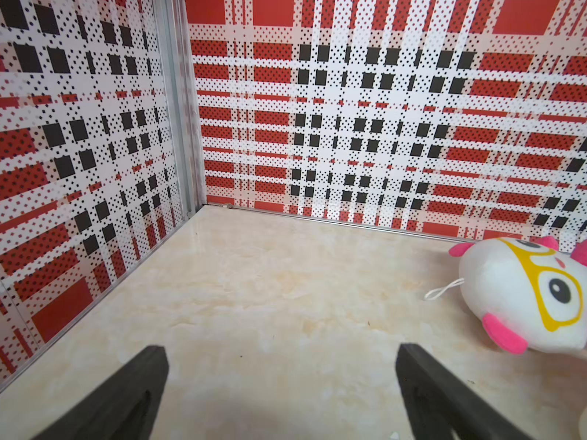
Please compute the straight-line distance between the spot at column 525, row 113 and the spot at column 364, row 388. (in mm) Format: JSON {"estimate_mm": 480}
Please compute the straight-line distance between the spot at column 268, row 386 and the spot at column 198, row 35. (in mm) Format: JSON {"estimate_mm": 508}
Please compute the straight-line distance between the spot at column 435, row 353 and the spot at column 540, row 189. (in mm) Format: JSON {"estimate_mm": 412}
